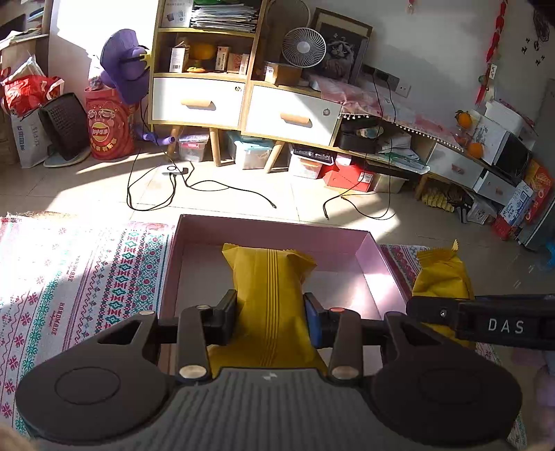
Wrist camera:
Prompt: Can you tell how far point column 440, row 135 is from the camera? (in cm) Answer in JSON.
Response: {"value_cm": 97.8}

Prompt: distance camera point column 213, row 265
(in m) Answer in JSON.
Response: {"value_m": 0.288}

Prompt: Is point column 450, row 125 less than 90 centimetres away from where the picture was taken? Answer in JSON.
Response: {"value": false}

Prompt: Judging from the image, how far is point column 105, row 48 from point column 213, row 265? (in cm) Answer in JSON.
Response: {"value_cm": 94.8}

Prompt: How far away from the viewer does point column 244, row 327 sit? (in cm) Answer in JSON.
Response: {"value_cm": 12.0}

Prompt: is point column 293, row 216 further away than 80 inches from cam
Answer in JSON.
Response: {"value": false}

